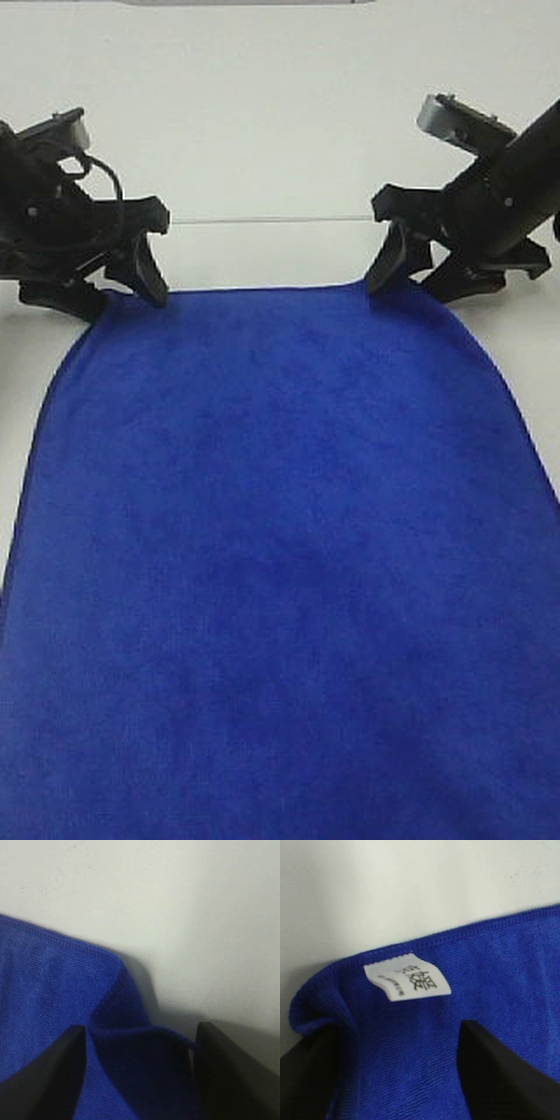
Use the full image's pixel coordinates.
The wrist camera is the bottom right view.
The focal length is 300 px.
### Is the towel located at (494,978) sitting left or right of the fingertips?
Right!

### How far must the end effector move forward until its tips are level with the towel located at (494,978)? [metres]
The towel located at (494,978): 0.045 metres.

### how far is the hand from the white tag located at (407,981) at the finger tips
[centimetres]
Looks like 2.8 centimetres.

